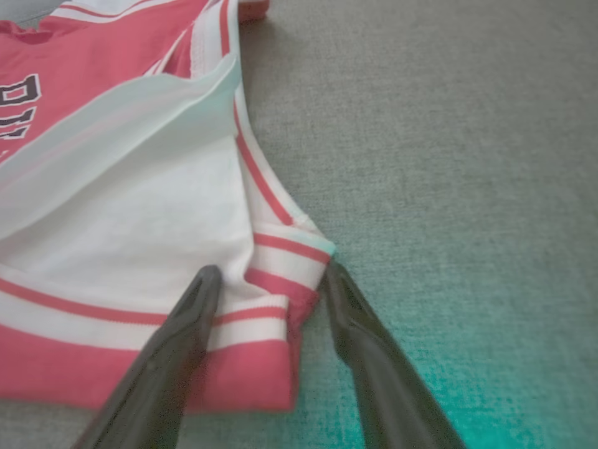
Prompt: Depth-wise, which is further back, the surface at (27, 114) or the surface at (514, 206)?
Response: surface at (27, 114)

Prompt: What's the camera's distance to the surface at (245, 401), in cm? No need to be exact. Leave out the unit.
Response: 8

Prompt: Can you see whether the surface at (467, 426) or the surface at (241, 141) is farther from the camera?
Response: surface at (241, 141)

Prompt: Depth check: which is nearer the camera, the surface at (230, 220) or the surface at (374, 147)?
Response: surface at (230, 220)

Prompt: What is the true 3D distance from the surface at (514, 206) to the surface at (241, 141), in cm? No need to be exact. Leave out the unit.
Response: 10

